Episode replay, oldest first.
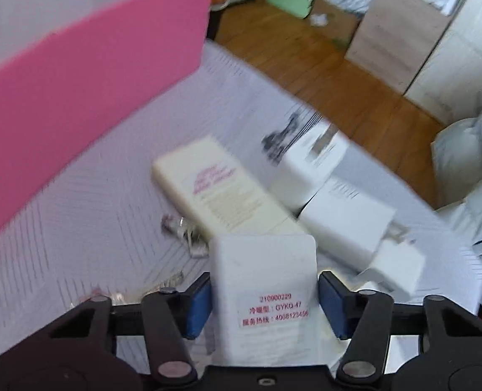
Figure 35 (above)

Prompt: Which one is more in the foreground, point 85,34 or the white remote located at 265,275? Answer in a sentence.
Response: It looks like the white remote located at 265,275 is nearer.

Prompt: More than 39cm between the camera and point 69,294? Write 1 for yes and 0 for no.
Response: 0

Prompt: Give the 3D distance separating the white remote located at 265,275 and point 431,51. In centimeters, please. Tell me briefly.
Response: approx 192.0cm

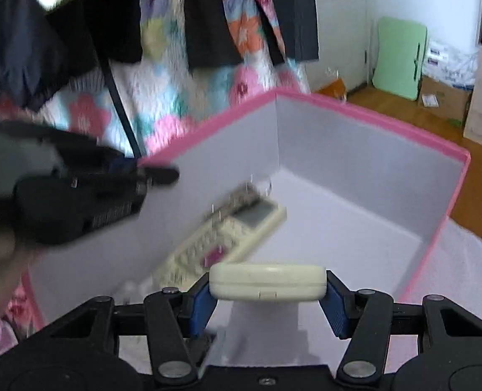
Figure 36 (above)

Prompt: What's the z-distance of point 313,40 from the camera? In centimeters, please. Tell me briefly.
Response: Roughly 81.1cm from the viewpoint.

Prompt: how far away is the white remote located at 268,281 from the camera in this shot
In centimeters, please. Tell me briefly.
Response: Looks like 11.9cm.

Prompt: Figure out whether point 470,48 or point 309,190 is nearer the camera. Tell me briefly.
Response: point 309,190

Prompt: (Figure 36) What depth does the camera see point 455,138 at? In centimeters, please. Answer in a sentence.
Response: I'd say 161.2cm.

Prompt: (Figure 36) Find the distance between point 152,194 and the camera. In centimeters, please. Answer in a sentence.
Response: The depth is 25.8cm.

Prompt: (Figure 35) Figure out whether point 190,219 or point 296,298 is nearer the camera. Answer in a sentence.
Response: Point 296,298 is closer to the camera.

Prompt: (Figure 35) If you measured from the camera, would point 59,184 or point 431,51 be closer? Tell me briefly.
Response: Closer: point 59,184

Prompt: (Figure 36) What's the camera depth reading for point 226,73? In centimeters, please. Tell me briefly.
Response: About 98.8cm from the camera.

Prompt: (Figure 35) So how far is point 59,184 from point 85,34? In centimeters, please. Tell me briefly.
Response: Somewhere around 12.1cm.

